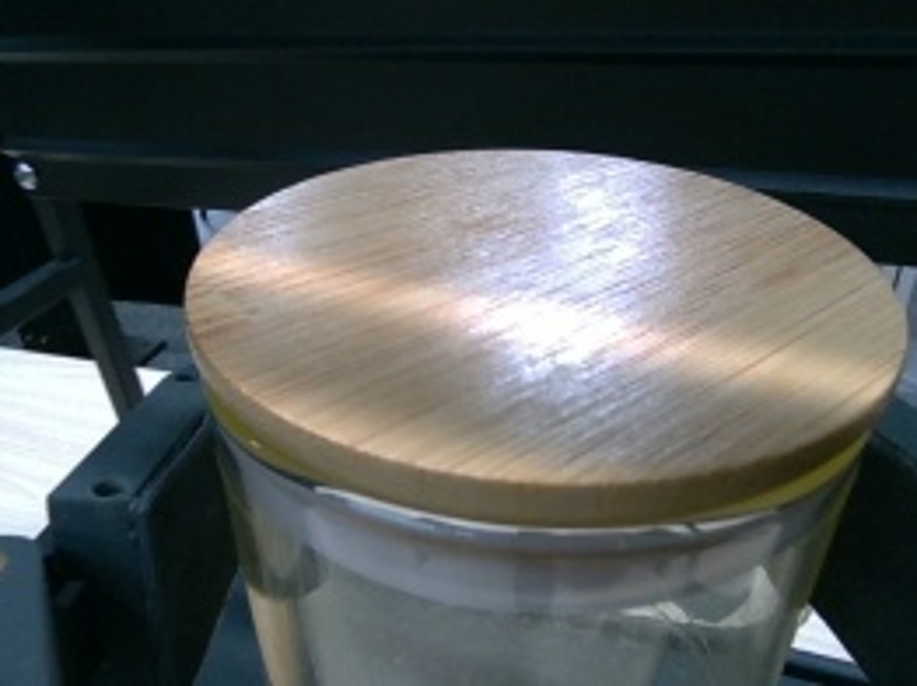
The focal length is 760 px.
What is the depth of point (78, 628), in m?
0.068
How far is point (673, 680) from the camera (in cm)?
6.1
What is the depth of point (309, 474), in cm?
5.5
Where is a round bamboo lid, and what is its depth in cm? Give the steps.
Pixel: (558, 341)
Edge pixels: (190, 339), (904, 339)
Apparent size = 904 - 190 = 714 px
Physical size ~ 6.0 cm
Depth = focal length * physical size / apparent size = 760 * 6.0 / 714 = 6.4 cm
